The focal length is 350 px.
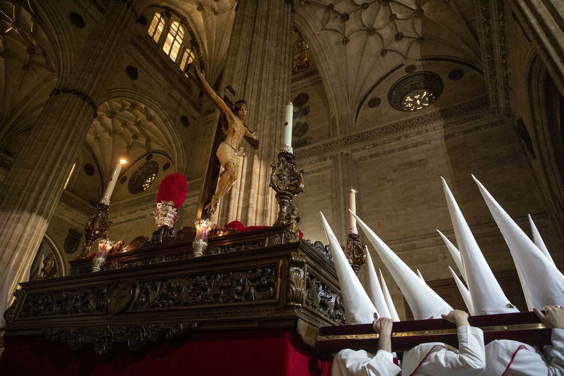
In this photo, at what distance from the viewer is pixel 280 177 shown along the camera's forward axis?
225cm

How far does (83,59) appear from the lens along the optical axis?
9023 mm

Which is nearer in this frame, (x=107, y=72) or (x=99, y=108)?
(x=107, y=72)

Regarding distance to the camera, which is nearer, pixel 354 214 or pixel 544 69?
pixel 354 214

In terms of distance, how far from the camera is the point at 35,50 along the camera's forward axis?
1270 centimetres

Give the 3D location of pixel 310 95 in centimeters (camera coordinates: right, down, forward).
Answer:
(109, -353, 1350)

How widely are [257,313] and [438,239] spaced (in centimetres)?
767

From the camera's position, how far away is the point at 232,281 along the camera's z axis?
1.79m

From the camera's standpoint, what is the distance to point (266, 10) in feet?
25.7

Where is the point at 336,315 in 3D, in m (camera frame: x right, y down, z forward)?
(0.30, 0.70, 1.92)

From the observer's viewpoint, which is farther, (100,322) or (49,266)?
(49,266)

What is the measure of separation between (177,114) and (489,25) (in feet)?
36.8

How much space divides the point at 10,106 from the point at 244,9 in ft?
38.5

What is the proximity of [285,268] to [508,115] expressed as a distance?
9.67 meters

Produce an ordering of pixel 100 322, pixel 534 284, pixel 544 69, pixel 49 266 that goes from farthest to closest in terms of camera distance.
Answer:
pixel 544 69
pixel 49 266
pixel 100 322
pixel 534 284

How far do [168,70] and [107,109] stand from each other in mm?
3180

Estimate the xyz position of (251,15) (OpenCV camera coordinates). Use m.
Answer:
(-0.66, -3.74, 7.64)

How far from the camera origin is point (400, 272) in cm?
160

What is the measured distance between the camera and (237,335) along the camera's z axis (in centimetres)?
162

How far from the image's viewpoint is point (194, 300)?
1827 mm

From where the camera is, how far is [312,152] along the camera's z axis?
11.5 m

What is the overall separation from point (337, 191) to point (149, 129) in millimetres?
9570

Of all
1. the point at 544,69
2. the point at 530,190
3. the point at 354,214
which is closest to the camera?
the point at 354,214
